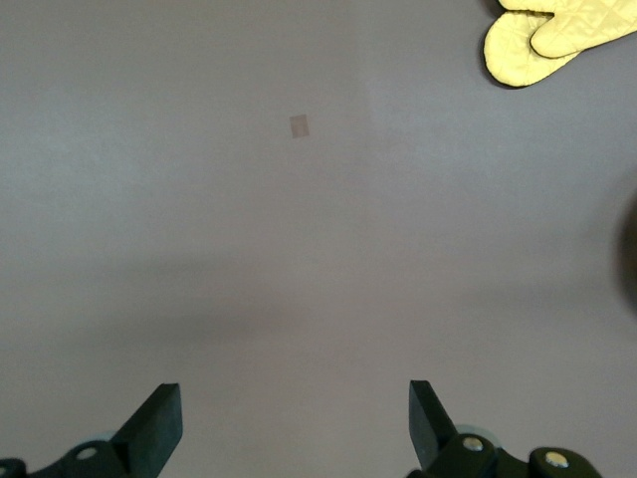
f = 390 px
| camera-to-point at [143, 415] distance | 12.4 centimeters. |
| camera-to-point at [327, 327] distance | 58.3 centimeters. |
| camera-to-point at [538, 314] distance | 58.0 centimeters. |
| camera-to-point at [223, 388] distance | 59.9 centimeters. |
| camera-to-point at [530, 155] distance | 54.5 centimeters. |
